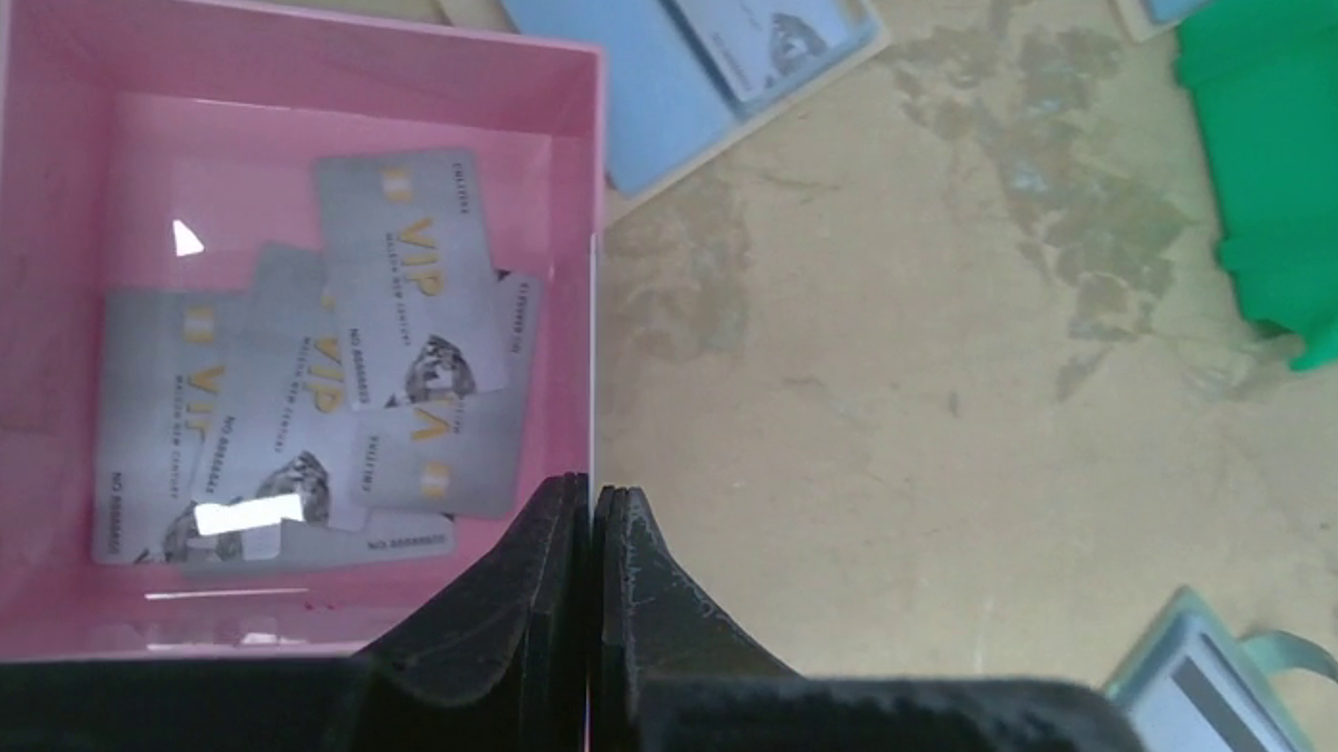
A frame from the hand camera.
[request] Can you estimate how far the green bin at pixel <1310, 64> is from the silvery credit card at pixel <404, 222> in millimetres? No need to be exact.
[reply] 370
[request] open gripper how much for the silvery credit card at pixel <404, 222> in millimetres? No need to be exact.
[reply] 53
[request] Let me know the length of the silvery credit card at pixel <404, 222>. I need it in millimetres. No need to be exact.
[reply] 85
